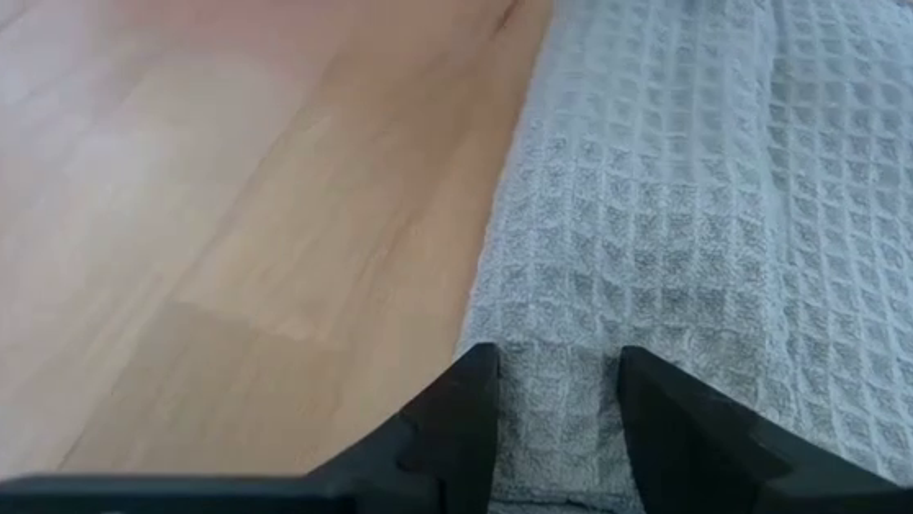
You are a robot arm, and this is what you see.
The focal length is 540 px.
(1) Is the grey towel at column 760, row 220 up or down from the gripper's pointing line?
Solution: up
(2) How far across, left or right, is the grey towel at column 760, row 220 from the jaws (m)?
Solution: 0.049 m right
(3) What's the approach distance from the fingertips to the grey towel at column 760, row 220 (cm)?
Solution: 2.7 cm
